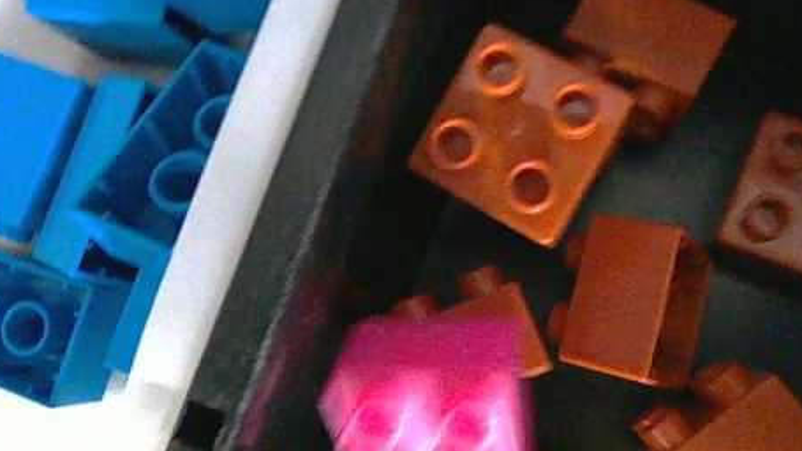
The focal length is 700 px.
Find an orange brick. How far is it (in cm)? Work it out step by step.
Location: (520, 134)
Edge pixels: (482, 210), (568, 59)
Size in the image = sqrt((568 - 482)**2 + (210 - 59)**2) = 174 px
Physical size ~ 3.2 cm
Distance = focal length * physical size / size in the image = 700 * 3.2 / 174 = 12.9 cm
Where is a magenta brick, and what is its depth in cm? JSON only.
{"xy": [429, 416], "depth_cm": 11.7}
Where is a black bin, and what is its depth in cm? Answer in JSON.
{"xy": [411, 64], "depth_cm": 12.1}
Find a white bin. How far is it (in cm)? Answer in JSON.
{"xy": [240, 173], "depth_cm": 10.9}
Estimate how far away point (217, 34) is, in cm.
17.7
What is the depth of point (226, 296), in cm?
10.7
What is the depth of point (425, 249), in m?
0.173
